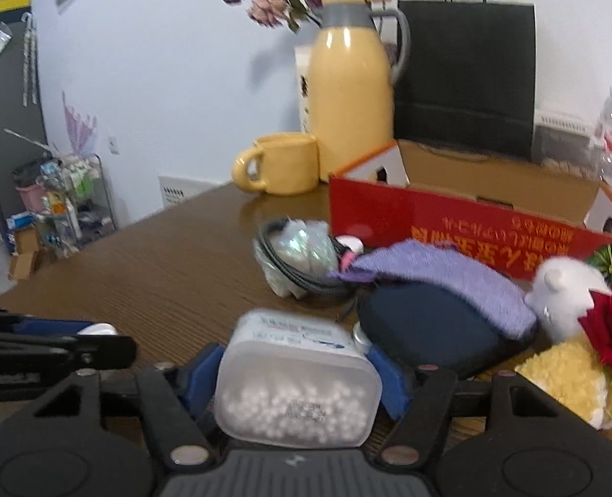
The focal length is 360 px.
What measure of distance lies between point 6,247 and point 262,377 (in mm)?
2969

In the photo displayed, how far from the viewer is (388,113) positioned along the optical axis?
0.520m

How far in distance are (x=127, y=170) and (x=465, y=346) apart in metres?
1.597

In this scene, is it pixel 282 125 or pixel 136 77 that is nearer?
pixel 282 125

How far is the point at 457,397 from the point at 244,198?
1.542 ft

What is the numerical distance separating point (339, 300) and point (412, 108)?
44.7 centimetres

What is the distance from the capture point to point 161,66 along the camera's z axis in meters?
1.068

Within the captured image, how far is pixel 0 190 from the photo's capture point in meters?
1.820

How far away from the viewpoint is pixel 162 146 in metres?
1.230

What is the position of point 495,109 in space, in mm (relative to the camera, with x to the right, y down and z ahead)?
(307, -228, 493)

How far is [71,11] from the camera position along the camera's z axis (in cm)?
128.6

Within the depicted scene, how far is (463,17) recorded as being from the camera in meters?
0.462

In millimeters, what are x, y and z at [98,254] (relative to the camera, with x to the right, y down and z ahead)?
(-250, 5, 383)

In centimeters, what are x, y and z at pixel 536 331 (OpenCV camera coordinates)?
(15.6, 5.4, 20.1)

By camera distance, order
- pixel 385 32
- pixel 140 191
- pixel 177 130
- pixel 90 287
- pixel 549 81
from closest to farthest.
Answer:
pixel 90 287
pixel 549 81
pixel 385 32
pixel 177 130
pixel 140 191

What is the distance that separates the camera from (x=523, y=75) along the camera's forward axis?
1.436 feet

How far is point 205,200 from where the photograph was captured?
52.3 centimetres

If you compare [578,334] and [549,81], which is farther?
[549,81]

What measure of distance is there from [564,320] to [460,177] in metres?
0.357

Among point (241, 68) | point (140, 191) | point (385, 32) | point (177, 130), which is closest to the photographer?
point (385, 32)

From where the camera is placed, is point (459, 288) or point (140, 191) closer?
point (459, 288)

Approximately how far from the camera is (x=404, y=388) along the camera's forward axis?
0.100 meters

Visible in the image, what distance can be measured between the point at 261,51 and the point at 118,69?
0.798 metres
